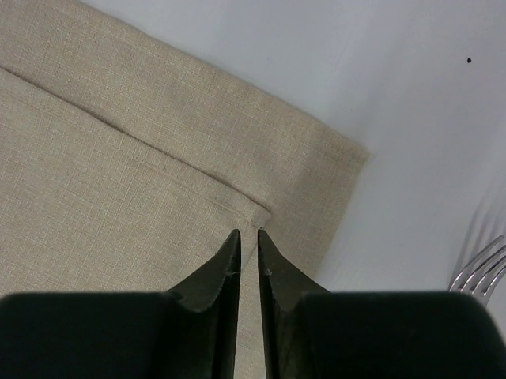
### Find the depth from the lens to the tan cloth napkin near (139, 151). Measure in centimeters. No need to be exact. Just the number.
17

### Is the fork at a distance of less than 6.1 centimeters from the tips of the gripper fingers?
No.

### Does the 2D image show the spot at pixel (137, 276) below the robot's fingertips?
Yes.

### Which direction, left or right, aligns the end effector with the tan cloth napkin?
left

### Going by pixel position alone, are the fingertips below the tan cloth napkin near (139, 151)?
Yes.

